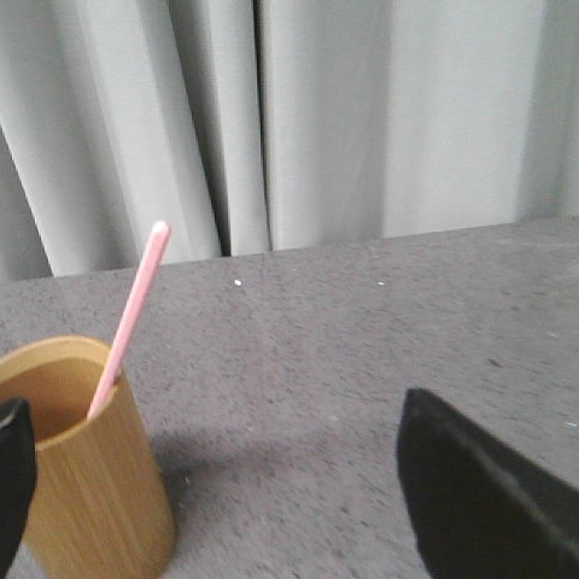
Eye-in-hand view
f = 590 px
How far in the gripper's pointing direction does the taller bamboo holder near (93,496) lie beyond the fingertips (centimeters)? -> Roughly 12.9 cm.
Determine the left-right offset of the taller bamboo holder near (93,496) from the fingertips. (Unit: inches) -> Estimate: 2.4 in to the left.
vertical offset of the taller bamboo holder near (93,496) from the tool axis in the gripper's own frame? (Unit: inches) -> It's 4.9 in down.
